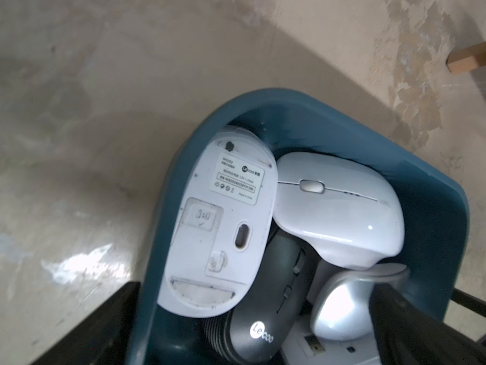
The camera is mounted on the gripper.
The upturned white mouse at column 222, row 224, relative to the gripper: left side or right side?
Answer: Left.
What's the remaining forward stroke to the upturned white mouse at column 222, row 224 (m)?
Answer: 0.027 meters.
